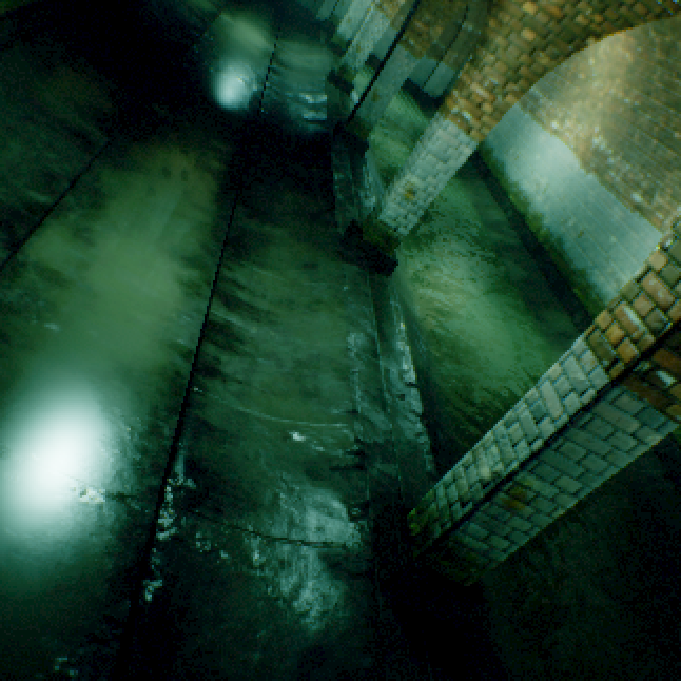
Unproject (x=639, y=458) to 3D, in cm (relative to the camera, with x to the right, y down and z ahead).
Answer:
(387, 162, 926)

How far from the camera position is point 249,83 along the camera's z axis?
1451 cm

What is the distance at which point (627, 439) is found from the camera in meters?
3.61

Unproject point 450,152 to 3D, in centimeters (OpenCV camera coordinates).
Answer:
(115, -202, 790)

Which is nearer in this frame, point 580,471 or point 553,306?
point 580,471

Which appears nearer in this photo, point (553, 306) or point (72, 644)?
point (72, 644)

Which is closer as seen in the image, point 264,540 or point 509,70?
point 264,540

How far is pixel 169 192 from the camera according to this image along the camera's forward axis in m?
7.96

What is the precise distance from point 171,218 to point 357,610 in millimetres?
5065

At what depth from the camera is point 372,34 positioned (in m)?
16.6

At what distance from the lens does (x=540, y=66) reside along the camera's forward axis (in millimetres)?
7402

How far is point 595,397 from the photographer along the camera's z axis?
11.4 feet

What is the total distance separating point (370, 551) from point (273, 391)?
1.79 meters

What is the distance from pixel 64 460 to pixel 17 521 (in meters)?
0.58

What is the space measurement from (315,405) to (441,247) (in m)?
8.23

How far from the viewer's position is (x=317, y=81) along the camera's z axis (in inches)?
661

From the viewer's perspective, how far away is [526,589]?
5.69 meters

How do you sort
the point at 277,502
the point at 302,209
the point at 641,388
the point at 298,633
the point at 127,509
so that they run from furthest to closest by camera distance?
the point at 302,209 > the point at 277,502 > the point at 127,509 > the point at 298,633 > the point at 641,388

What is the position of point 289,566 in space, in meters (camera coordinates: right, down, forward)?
(-0.33, 1.42, 4.07)

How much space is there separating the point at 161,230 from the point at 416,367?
305cm

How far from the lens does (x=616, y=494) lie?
8.41 m

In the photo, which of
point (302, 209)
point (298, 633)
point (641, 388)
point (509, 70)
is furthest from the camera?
point (302, 209)

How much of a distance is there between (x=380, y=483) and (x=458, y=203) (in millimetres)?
12671
